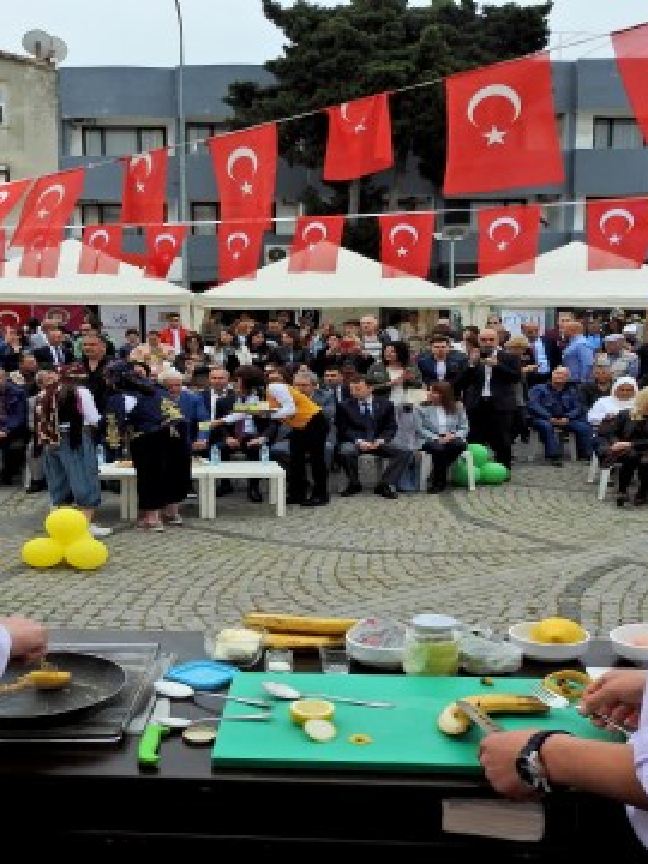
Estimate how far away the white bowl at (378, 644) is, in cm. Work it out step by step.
Opposite edges: (344, 643), (404, 643)
Actual size parallel to the image plane ≈ 18.4 cm
Size in the image = 404 - 344 = 60 px
Focal length ≈ 870 px
Depth = focal length × actual size / size in the image = 870 × 18.4 / 60 = 266.8 cm
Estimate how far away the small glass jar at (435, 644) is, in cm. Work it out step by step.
Opposite edges: (431, 613), (431, 676)
Actual size parallel to the image plane ≈ 18.0 cm
Size in the image = 676 - 613 = 63 px
Depth = focal length × actual size / size in the image = 870 × 18.0 / 63 = 248.6 cm
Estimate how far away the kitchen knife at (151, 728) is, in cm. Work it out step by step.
Opposite edges: (166, 699), (143, 767)
Actual size parallel to the image plane ≈ 17.1 cm
Size in the image = √((166 - 143)² + (767 - 699)²) = 72 px
Depth = focal length × actual size / size in the image = 870 × 17.1 / 72 = 206.6 cm
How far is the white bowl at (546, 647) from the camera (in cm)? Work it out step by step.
Opposite edges: (508, 637), (588, 650)
Actual size parallel to the image plane ≈ 24.5 cm
Size in the image = √((588 - 508)² + (650 - 637)²) = 81 px
Depth = focal length × actual size / size in the image = 870 × 24.5 / 81 = 263.1 cm
